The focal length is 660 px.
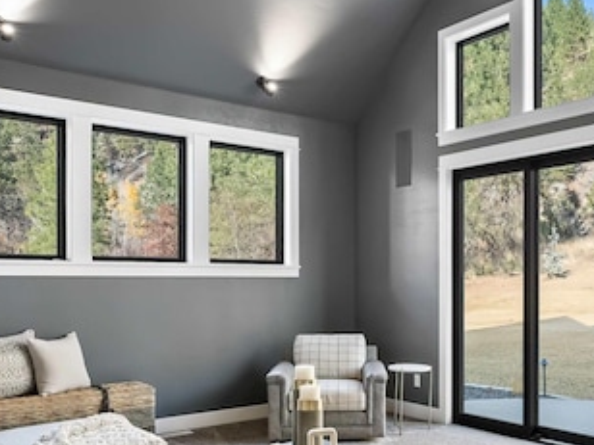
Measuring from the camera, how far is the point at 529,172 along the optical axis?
17.3 ft

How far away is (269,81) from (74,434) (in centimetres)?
376

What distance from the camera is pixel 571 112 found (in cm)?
484

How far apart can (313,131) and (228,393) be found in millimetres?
2714

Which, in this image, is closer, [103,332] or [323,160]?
[103,332]

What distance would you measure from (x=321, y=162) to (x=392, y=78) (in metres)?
1.11

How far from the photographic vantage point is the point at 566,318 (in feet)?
16.0

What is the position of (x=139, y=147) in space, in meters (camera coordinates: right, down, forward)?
(-1.30, -0.62, 5.99)

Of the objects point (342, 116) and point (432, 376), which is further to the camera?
point (342, 116)

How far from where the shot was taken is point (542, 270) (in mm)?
5119

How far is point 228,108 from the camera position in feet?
20.9

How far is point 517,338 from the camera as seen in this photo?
17.2 feet

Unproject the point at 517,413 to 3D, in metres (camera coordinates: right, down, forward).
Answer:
(1.84, 1.59, 5.18)

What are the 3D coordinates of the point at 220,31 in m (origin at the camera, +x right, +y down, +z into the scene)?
(-0.59, -1.56, 5.77)

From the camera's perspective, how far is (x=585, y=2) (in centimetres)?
502

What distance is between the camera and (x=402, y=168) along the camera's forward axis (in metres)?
6.45

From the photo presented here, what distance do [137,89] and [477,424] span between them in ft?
13.4

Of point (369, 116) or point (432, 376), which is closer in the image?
point (432, 376)

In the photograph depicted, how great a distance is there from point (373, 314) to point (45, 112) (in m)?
3.40

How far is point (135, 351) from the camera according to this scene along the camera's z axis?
5.71 meters

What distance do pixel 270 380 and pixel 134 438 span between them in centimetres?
196
